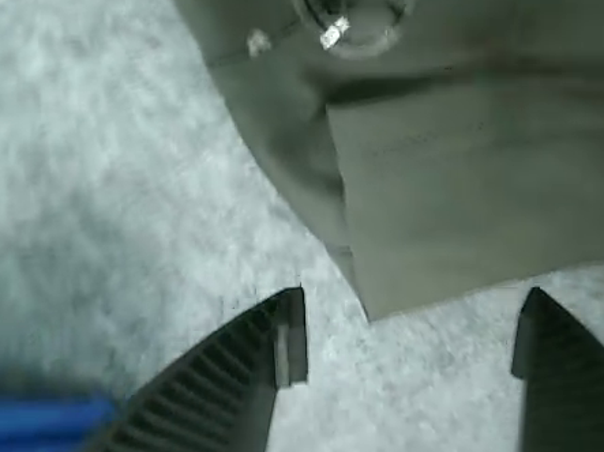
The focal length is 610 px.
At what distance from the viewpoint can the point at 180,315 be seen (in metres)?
0.179

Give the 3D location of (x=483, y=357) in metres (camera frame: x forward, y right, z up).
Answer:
(0.187, 0.055, -0.040)

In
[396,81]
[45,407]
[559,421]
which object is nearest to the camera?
[559,421]

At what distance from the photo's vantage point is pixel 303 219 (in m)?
0.162

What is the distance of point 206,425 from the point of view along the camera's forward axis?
0.094 meters

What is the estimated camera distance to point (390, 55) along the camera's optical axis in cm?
13.8

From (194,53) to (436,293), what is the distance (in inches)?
3.53

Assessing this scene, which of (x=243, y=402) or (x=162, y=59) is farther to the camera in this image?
(x=162, y=59)

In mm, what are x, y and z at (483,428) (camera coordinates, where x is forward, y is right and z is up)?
(201, 59, -66)

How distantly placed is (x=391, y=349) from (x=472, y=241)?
0.045 meters

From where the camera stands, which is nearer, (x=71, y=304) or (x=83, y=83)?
(x=83, y=83)

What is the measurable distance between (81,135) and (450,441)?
148 millimetres

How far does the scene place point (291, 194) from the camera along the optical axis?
0.157m

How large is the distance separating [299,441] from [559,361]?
4.69 inches

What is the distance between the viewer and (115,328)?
0.182 metres

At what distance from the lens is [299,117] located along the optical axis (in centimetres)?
14.7

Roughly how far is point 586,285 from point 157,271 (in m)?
0.122

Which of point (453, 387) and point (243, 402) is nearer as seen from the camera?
point (243, 402)

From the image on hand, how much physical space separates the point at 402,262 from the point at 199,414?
82mm

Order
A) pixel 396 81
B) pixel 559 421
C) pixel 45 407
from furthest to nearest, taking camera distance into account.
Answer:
pixel 45 407 → pixel 396 81 → pixel 559 421

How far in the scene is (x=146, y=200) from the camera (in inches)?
6.38

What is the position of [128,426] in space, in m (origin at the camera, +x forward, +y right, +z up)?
(0.093, -0.025, -0.029)

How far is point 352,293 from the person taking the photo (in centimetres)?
17.6
